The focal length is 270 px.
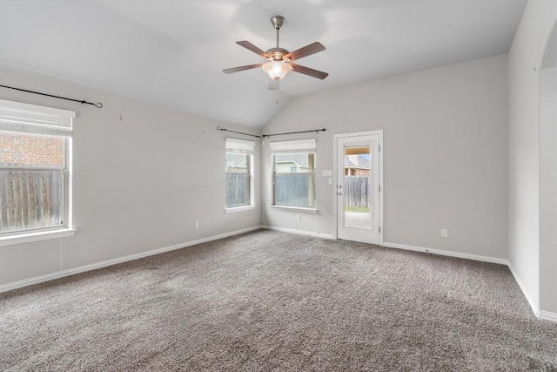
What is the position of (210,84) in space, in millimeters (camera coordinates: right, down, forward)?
(-1132, -1687, 4488)

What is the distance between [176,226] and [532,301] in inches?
188

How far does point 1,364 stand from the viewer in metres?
1.84

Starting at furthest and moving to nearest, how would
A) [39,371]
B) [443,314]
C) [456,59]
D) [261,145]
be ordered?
1. [261,145]
2. [456,59]
3. [443,314]
4. [39,371]

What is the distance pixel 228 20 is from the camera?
9.91 ft

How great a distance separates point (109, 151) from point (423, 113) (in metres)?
4.88

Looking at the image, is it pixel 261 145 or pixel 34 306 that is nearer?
pixel 34 306

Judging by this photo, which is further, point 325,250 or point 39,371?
point 325,250

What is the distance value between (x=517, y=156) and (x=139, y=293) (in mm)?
4699

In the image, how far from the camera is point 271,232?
19.9 feet

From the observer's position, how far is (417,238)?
4559mm

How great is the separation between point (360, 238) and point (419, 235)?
102 cm

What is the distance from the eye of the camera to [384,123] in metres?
4.83

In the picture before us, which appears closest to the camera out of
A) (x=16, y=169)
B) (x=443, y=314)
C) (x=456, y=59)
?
(x=443, y=314)

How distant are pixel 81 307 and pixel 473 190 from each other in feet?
17.0

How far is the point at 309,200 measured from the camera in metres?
5.92

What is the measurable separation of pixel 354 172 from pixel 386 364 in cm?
376

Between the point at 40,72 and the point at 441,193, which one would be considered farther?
the point at 441,193

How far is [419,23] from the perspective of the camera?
310cm

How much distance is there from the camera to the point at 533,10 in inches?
102

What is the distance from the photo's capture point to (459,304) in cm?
270

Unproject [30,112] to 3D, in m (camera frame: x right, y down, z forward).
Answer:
(-2.88, -0.85, 3.15)

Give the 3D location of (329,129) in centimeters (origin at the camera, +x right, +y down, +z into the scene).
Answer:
(103, -114, 546)
